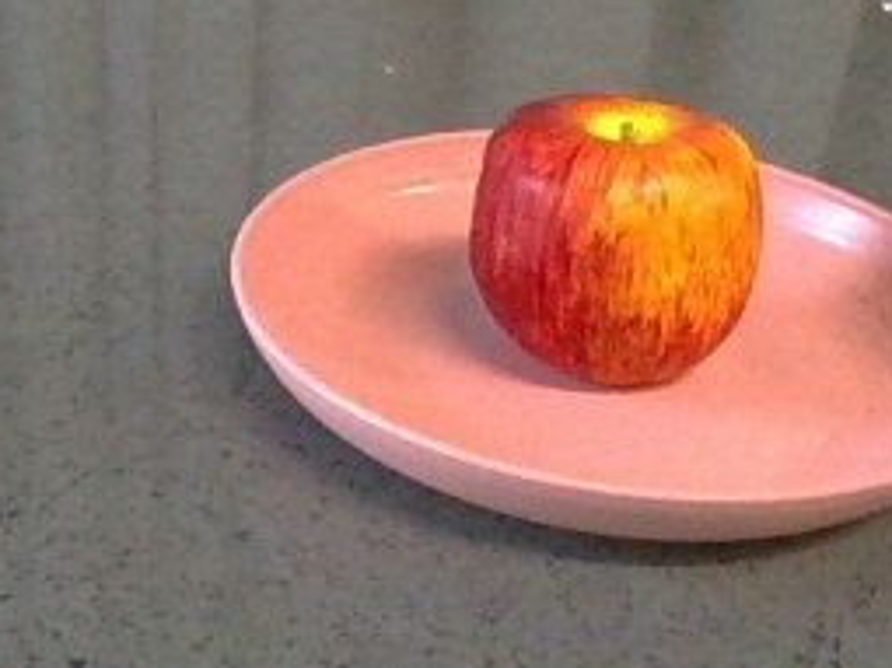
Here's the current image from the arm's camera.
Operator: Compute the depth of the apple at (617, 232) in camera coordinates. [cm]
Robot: Looks like 31.6 cm.
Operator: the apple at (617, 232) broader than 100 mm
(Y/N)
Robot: N
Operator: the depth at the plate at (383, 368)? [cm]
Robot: It's 35.5 cm away.
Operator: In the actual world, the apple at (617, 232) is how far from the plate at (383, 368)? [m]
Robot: About 0.070 m, straight-line.
